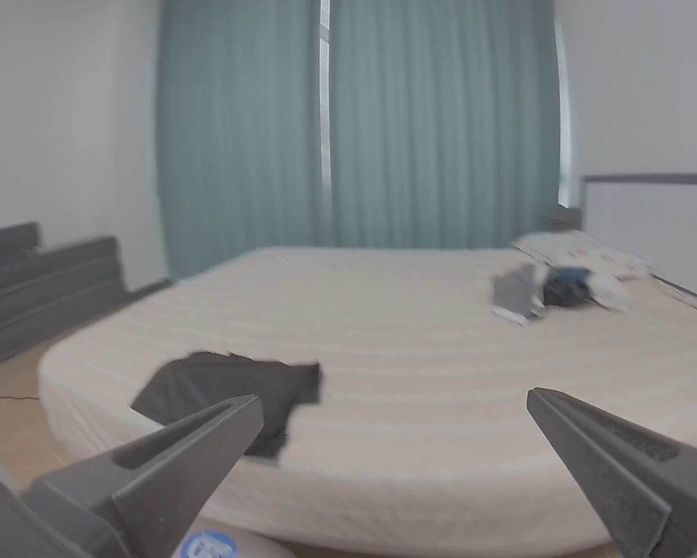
1. what is the distance from camera to the surface at 185,253 minus the distance to the surface at 169,298
Tell me briefly.
About 1.50 m.
2. what is the distance from camera to the surface at 415,121 minus the distance to the surface at 625,202
Tell me briefly.
About 0.76 m.
3. what is the distance from camera to the surface at 373,128 minus the distance to the surface at 591,369
Tell me briefly.
About 1.36 m.
4. Estimate the distance that separates the surface at 373,128 and the surface at 414,144. Tell me briefly.
It comes to 0.30 m.
